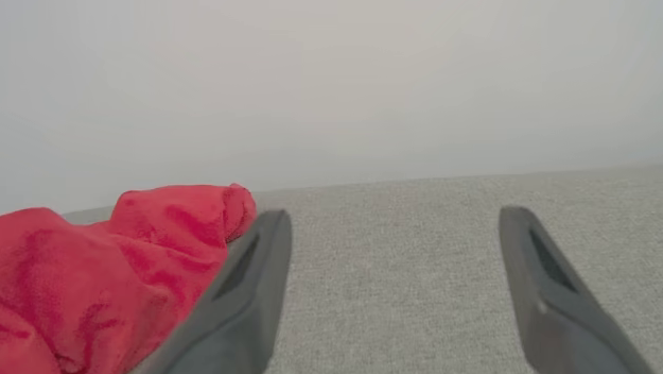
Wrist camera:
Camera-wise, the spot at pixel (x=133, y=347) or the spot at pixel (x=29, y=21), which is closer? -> The spot at pixel (x=133, y=347)
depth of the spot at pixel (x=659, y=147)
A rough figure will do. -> 57 centimeters
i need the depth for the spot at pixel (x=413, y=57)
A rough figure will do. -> 54 centimeters
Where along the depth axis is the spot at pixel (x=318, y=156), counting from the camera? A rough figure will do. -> 60 centimeters
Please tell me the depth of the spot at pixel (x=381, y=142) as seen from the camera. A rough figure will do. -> 59 centimeters
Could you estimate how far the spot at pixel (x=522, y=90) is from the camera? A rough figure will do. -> 55 centimeters
